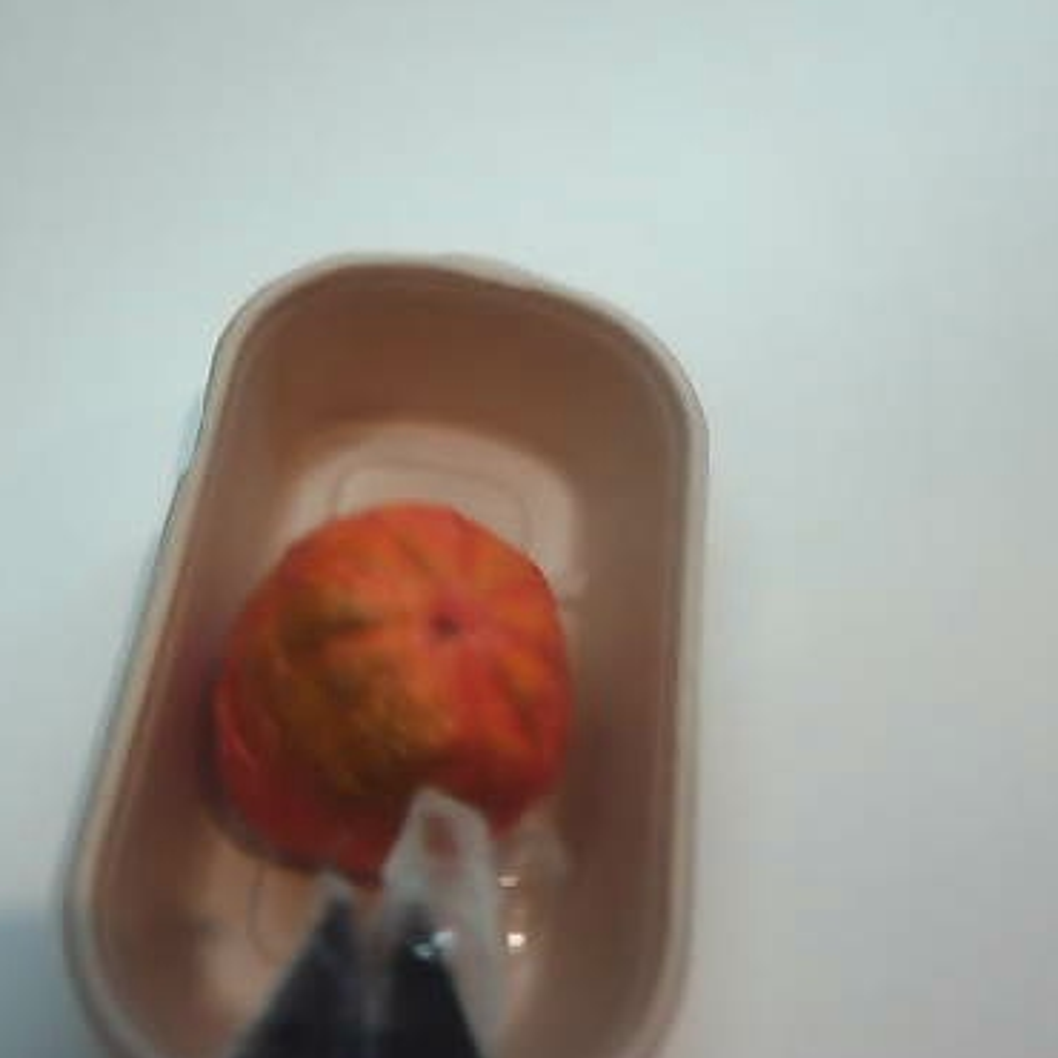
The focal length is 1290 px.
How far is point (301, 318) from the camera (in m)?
0.29
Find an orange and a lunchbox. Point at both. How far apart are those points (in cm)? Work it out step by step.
Orange: at (396, 679), depth ≈ 23.0 cm
Lunchbox: at (653, 456), depth ≈ 29.9 cm
Difference in the image plane ≈ 6.6 cm
Depth difference = 29.9 - 23.0 = 6.9 cm
Straight-line distance = √(difference in the image plane² + depth difference²) = √(6.6² + 6.9²) = 9.5 cm
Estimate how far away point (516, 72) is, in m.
0.40
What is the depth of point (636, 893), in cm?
25.6
